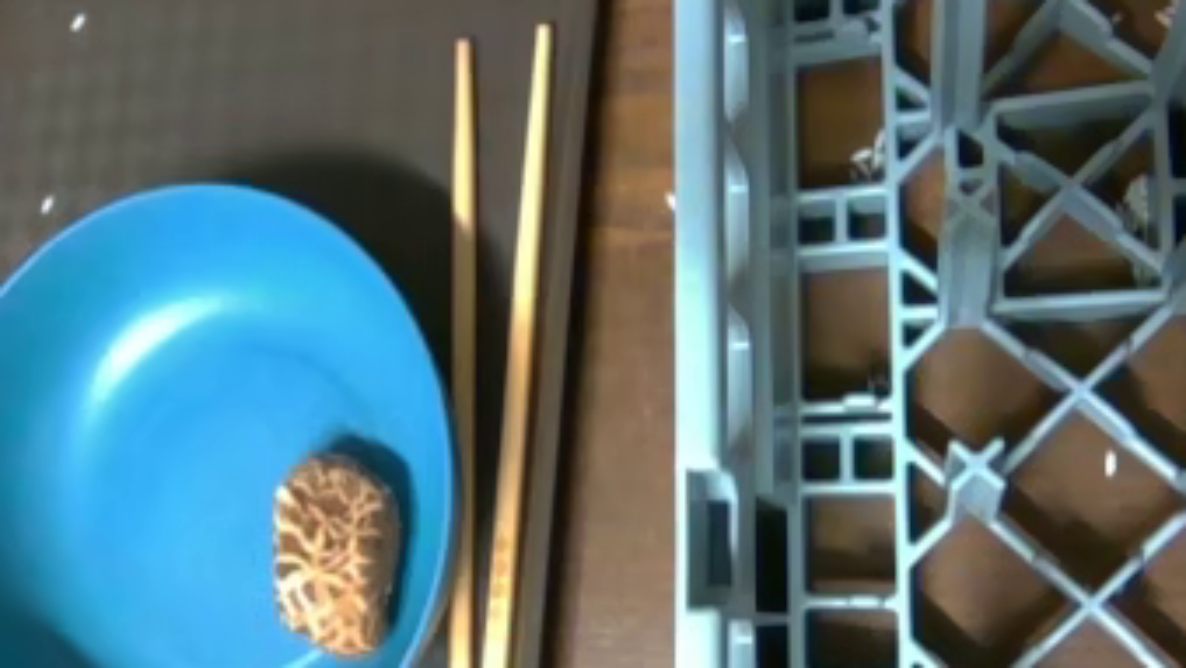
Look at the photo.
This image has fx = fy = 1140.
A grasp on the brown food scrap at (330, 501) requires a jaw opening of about 40 millimetres.
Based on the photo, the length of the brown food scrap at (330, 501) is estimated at 61 millimetres.
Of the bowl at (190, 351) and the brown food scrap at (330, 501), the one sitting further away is the bowl.
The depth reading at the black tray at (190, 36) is 435 millimetres.
